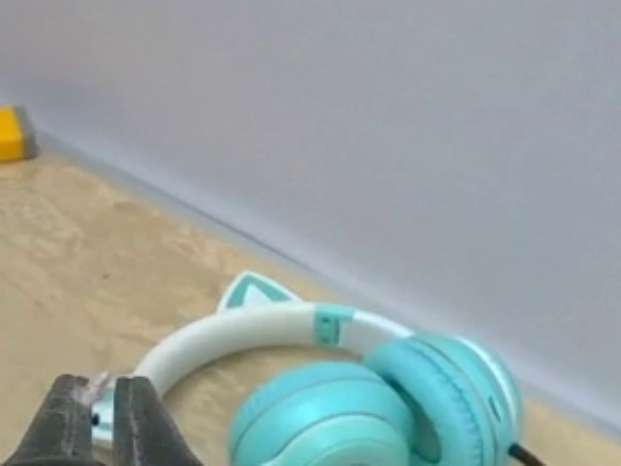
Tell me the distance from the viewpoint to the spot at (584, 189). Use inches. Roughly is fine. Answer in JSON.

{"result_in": 21}

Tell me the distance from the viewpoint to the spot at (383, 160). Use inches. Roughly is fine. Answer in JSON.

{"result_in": 23}

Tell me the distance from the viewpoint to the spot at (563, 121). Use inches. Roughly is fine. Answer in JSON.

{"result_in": 20}

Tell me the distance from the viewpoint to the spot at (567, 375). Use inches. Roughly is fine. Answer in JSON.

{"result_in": 23}

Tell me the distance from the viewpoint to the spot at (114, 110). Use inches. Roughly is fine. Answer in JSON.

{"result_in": 27}

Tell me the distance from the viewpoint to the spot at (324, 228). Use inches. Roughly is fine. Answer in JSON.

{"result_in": 25}

